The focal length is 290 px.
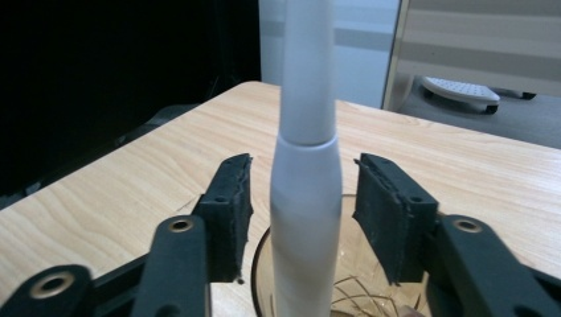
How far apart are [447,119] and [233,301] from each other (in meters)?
1.71

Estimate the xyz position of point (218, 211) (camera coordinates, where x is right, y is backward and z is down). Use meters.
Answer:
(-0.015, -0.071, 0.013)

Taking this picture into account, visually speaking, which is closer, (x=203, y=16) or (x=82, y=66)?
(x=82, y=66)

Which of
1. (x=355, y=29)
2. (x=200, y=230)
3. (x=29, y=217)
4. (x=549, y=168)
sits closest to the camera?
(x=200, y=230)

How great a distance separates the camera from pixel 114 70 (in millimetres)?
1172

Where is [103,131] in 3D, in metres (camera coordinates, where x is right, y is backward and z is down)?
(-0.765, -1.243, -0.117)

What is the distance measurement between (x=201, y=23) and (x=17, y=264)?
4.216 feet

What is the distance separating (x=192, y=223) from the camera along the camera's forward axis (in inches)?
2.66

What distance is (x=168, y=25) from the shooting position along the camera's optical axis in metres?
1.28

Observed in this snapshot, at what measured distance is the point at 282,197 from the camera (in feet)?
0.23

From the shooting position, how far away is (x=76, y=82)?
1.06m

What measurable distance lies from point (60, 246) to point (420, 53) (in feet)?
4.41

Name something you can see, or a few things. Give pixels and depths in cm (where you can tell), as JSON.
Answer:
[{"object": "clear glass cup", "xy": [360, 292]}, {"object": "white toothbrush", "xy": [304, 173], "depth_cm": 6.7}]

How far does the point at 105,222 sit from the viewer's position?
25.8 centimetres

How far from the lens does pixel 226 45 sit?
1.31 meters

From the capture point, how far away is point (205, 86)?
148.5cm

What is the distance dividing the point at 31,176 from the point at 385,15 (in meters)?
1.51

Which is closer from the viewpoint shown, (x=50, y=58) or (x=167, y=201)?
(x=167, y=201)
